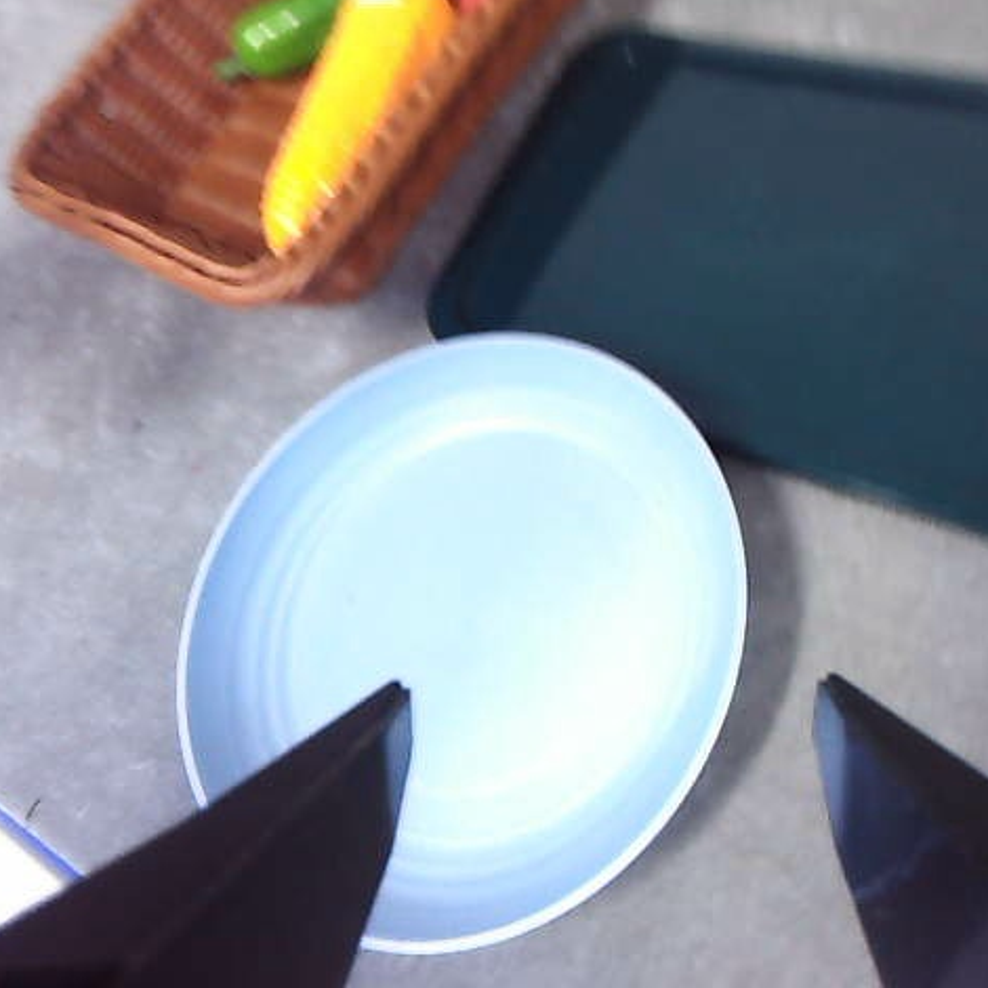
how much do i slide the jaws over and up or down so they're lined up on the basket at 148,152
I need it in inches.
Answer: left 8.7 in, then up 2.1 in
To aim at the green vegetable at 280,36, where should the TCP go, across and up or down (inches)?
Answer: left 6.1 in, then up 4.1 in
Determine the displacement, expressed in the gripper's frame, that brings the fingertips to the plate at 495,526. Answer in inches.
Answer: left 1.7 in, then down 2.6 in, then forward 8.2 in
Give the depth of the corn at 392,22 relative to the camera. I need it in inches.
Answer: around 15.8 in
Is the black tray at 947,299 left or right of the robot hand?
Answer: right
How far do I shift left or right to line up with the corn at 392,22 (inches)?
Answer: left 3.7 in
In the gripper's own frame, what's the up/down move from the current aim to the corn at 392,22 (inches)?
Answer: up 4.2 in
